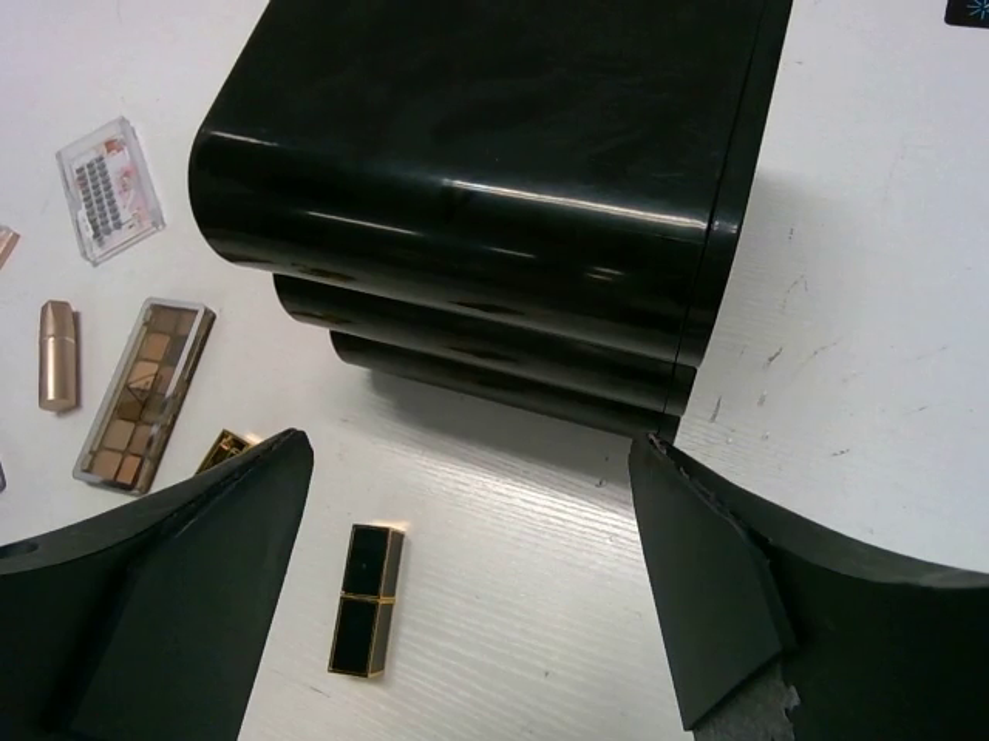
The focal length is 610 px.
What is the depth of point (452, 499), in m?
0.340
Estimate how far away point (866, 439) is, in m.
0.309
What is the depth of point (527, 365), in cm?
24.4
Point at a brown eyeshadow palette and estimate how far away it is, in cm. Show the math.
Pixel: (121, 454)
Edge pixels: (108, 487), (180, 303)
Size in pixels = sqrt((180 - 108)^2 + (487 - 303)^2) = 198 px
Real size: about 13.0 cm
Distance from the camera = focal length * real size / size in pixels = 610 * 13.0 / 198 = 40.1 cm
